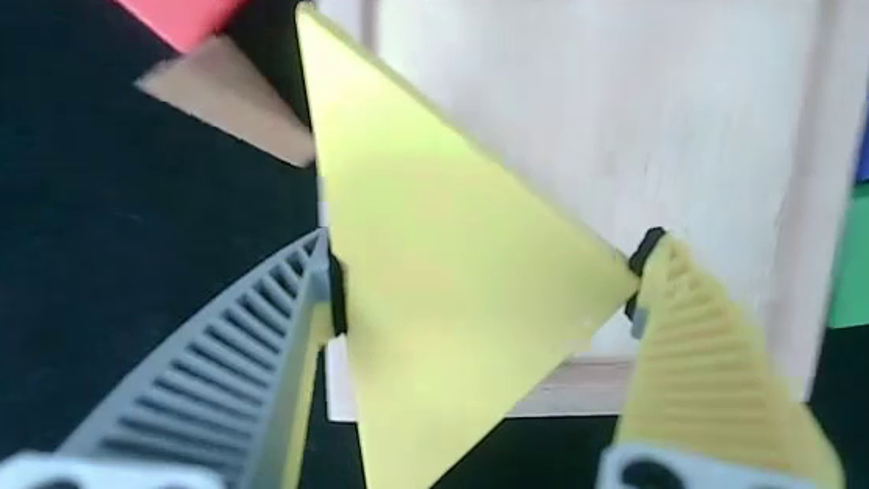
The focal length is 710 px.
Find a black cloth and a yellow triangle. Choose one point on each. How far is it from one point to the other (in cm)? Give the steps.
Black cloth: at (83, 214), depth ≈ 16.4 cm
Yellow triangle: at (475, 285), depth ≈ 11.6 cm
Difference in the image plane ≈ 8.5 cm
Depth difference = 16.4 - 11.6 = 4.8 cm
Distance = sqrt(difference in the image plane^2 + depth difference^2) = sqrt(8.5^2 + 4.8^2) = 9.8 cm
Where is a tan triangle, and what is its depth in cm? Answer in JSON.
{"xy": [213, 82], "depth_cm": 13.7}
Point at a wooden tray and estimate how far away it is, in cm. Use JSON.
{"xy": [668, 72], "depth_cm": 15.9}
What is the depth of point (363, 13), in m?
0.153
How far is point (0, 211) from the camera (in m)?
0.164
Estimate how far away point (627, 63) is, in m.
0.159
